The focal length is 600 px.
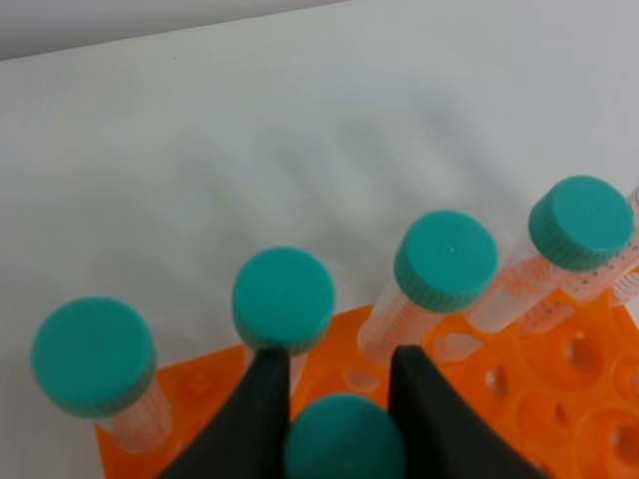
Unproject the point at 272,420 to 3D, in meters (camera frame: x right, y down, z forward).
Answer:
(-0.008, 0.028, 0.095)

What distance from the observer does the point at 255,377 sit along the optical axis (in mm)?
105

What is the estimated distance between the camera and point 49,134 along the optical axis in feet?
1.017

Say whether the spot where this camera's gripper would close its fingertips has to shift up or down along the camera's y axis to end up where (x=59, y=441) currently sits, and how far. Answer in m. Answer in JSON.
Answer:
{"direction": "down", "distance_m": 0.047}

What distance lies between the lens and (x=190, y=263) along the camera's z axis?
28.1 centimetres

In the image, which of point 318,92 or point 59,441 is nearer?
point 59,441

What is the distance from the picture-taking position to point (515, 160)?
32.4cm

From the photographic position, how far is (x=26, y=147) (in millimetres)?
305

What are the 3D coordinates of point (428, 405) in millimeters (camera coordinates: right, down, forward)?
(16, 26, 96)

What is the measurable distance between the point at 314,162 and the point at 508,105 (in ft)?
0.387

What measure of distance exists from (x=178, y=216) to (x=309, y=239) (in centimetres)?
6.4

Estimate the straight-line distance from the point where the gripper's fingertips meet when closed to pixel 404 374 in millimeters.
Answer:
21

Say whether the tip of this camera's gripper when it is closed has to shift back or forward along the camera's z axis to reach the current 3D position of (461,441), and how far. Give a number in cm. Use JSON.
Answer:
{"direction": "back", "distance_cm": 3.7}

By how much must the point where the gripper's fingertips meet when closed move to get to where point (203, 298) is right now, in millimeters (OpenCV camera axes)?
(-58, -4, 149)

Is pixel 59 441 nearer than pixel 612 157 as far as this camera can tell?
Yes

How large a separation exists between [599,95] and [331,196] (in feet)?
0.564

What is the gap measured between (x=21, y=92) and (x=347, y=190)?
17.9 cm

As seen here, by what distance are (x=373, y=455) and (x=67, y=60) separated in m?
0.313

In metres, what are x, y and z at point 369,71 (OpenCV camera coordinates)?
(0.026, -0.098, 0.351)

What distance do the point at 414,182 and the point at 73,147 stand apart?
0.174 meters

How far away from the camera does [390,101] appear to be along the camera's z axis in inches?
13.40

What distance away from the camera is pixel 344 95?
0.341 m

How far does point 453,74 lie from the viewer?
353mm

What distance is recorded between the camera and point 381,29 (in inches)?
14.52
